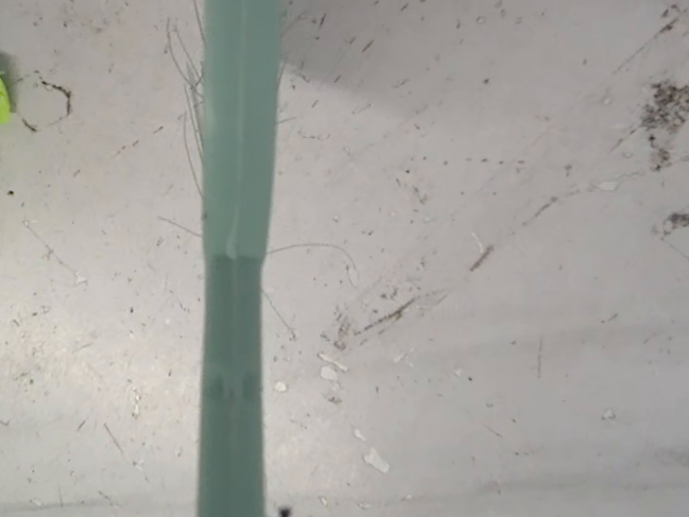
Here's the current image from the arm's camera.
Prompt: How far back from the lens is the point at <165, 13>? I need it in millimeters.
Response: 237mm

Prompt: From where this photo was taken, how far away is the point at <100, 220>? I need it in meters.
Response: 0.255m

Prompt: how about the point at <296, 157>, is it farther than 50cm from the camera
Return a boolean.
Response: false

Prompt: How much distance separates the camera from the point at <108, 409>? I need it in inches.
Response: 10.8in

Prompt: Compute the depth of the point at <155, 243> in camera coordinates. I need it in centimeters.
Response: 25.8cm

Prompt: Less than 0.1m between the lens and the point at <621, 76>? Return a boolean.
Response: false

